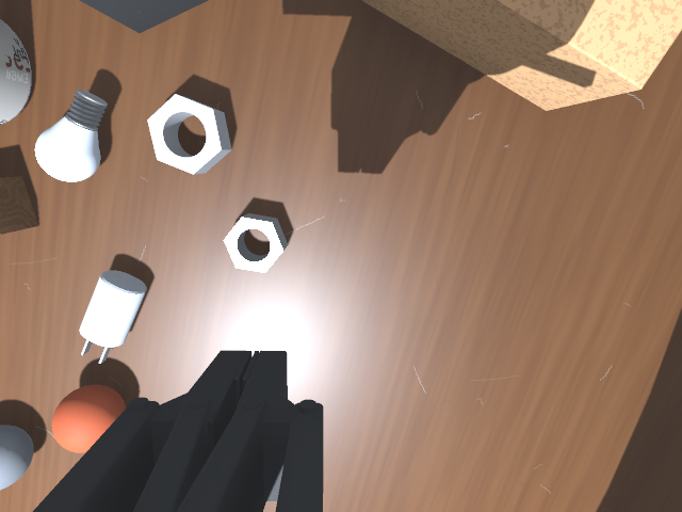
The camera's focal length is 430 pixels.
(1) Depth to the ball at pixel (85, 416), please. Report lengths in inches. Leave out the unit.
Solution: 11
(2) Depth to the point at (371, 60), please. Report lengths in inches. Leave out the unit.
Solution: 10
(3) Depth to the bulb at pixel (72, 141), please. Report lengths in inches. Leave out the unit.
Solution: 9
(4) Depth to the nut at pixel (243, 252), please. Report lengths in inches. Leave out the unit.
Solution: 10
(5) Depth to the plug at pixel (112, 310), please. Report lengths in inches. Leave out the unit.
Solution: 10
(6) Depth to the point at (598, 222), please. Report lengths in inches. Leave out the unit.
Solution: 10
